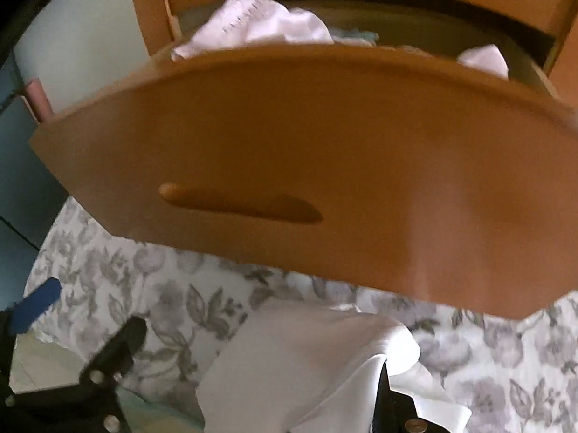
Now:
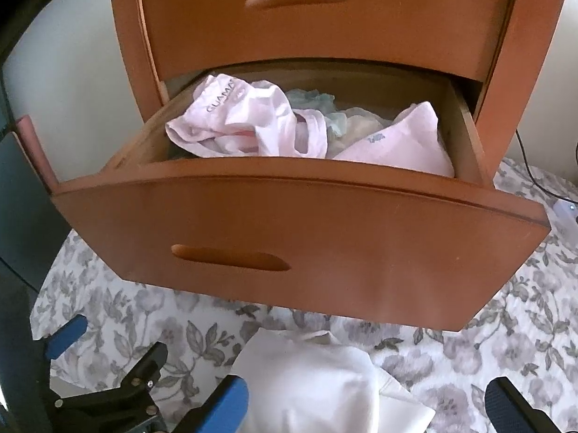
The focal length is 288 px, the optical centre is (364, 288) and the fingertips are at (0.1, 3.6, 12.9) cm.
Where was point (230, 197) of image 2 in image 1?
[246, 101]
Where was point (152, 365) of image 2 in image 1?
[122, 350]
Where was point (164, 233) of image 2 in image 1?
[152, 169]
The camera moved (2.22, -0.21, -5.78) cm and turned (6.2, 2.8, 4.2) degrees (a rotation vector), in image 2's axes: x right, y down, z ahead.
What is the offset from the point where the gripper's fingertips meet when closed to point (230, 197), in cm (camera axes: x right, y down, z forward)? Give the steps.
Match in image 1: (246, 101)
Lens distortion: too large to triangulate
Depth ≈ 13.6 cm
Right of the camera ≈ -7.1 cm
Down from the camera ≈ -4.9 cm
Offset = (right, down, depth) − fingertips = (-7.1, -4.9, 13.6) − (0.1, 3.6, 12.9) = (-7.2, -8.5, 0.7) cm
Between the fingers? no
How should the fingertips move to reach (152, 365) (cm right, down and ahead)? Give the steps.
Match in image 1: (122, 350)
Lens distortion: too large to triangulate
Depth ≈ 14.6 cm
Right of the camera ≈ -14.0 cm
Down from the camera ≈ 5.1 cm
Offset = (right, down, depth) − fingertips = (-14.0, 5.1, 14.6) − (0.1, 3.6, 12.9) = (-14.1, 1.5, 1.7) cm
Between the fingers? no
